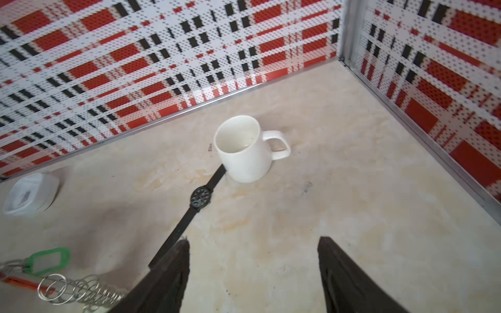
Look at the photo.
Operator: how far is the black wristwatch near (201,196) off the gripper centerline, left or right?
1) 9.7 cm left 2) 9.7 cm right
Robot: 1
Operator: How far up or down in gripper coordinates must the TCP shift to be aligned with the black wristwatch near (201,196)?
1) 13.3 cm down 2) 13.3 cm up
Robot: 1
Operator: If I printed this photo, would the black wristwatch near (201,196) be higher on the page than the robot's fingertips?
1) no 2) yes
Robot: 2
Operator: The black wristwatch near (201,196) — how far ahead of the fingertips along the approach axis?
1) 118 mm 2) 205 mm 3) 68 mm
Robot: 2
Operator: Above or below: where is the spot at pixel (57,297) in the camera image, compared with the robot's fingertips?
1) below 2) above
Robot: 1
